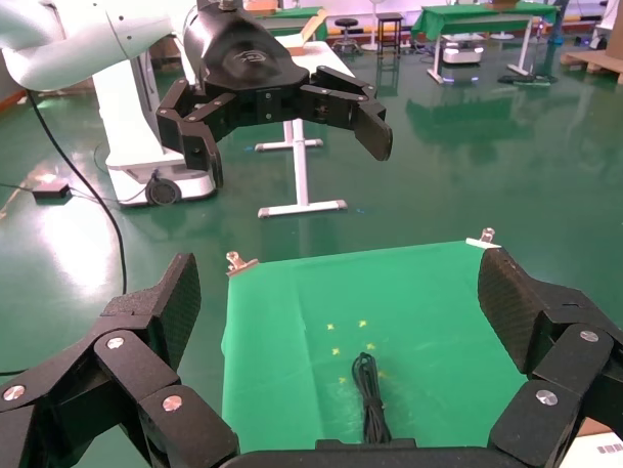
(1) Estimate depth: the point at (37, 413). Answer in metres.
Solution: 0.081 m
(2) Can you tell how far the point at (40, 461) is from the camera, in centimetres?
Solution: 7.9 cm
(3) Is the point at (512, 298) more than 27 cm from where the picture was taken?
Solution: No
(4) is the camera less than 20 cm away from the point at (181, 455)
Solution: Yes
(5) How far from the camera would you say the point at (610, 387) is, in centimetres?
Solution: 9.5 cm
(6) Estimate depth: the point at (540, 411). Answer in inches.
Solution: 3.0 in
